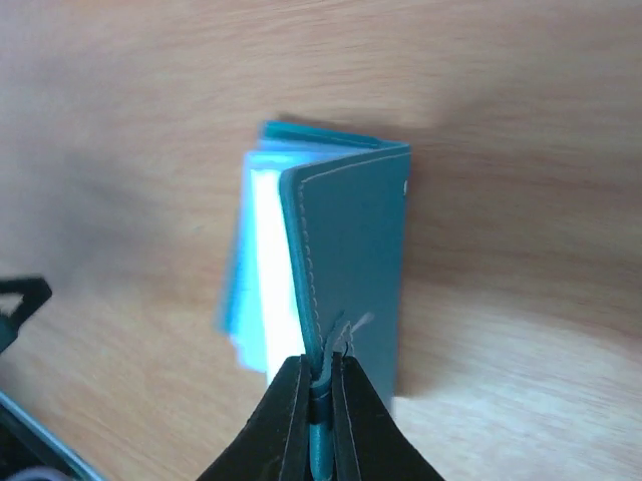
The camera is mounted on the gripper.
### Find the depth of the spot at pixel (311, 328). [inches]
It's about 3.3 in away.

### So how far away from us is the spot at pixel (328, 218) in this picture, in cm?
9.3 cm, roughly.

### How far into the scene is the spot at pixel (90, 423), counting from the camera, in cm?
It's about 29.9 cm away.

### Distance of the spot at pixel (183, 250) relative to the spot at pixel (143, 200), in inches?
That's roughly 1.9 in.

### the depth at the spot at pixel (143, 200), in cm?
It's about 25.0 cm away.

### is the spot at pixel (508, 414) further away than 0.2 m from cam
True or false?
False

